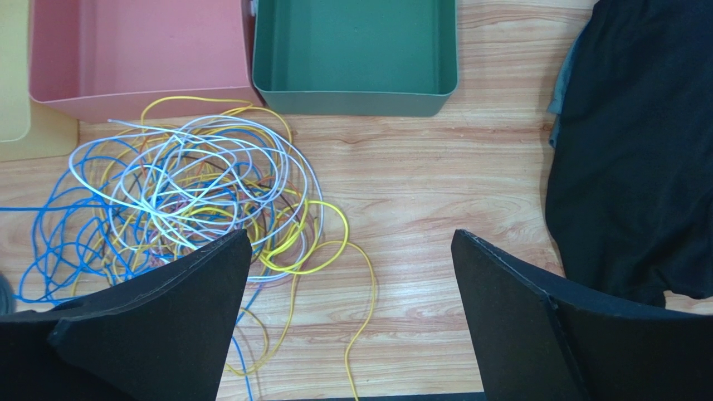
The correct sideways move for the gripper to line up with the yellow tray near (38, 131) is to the left.
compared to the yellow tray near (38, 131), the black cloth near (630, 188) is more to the right in this shot.
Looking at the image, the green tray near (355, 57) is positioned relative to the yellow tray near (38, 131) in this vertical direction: up.
